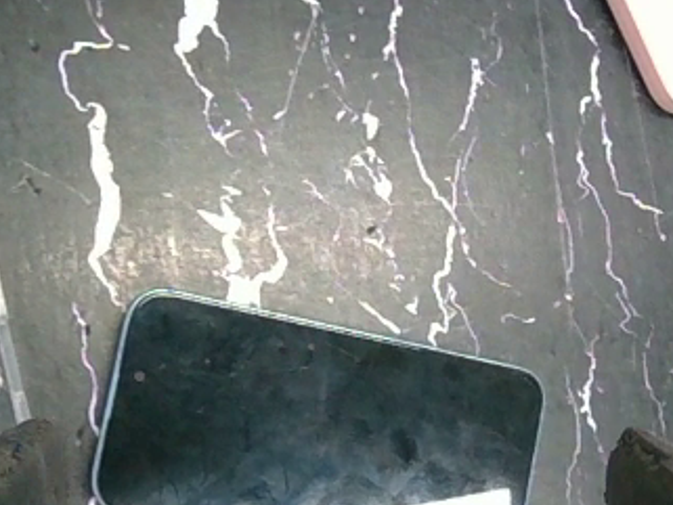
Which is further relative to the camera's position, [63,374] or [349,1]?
[349,1]

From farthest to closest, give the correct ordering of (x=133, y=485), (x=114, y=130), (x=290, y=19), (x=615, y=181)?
(x=615, y=181) → (x=290, y=19) → (x=114, y=130) → (x=133, y=485)

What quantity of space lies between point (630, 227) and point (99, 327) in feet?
0.644

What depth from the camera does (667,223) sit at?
34.7 cm

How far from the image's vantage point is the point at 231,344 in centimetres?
28.5

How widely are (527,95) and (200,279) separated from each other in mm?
138

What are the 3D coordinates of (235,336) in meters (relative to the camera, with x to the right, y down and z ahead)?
(-0.032, 0.027, 0.285)

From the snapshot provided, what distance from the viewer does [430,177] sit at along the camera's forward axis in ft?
1.054

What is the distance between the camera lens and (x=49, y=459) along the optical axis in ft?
0.463

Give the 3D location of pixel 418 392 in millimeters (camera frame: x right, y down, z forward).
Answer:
(27, 47, 301)

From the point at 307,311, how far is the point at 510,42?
125 mm

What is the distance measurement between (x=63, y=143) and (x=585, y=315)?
0.191 metres

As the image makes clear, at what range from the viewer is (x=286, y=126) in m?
0.308

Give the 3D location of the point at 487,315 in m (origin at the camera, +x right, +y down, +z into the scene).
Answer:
(0.054, 0.023, 0.320)

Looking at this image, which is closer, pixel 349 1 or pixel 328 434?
pixel 328 434

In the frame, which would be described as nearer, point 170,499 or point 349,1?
point 170,499

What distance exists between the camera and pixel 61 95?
28.9 centimetres

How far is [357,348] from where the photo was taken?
11.65 inches

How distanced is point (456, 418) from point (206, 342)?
88 millimetres

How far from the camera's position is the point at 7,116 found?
284mm

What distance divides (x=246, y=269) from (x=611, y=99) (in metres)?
0.155

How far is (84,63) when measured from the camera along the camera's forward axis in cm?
29.3

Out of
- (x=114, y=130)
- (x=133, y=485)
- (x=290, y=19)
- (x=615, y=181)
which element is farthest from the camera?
(x=615, y=181)
